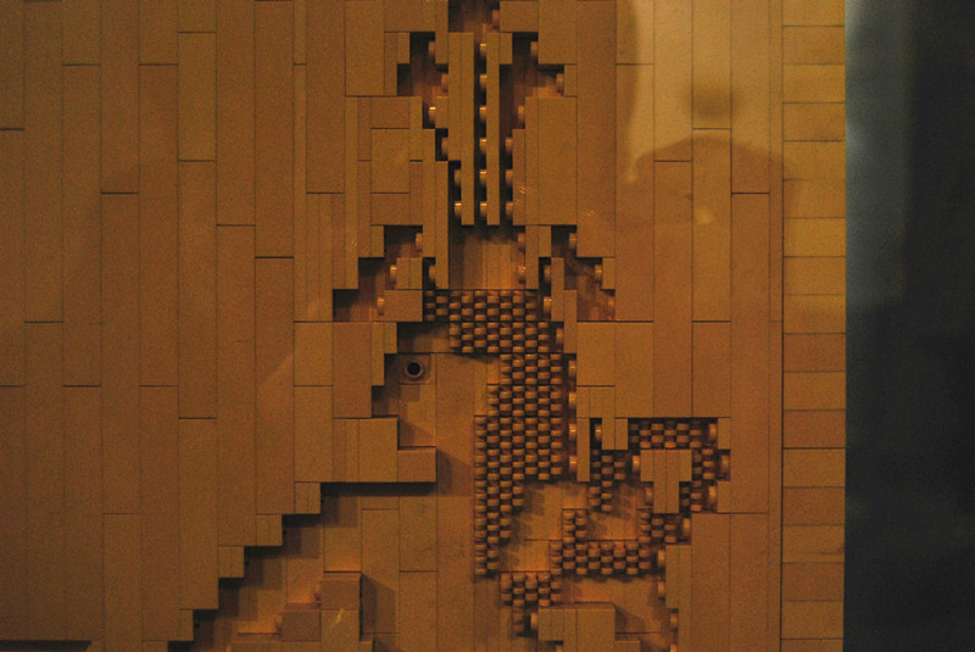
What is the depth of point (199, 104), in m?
0.344
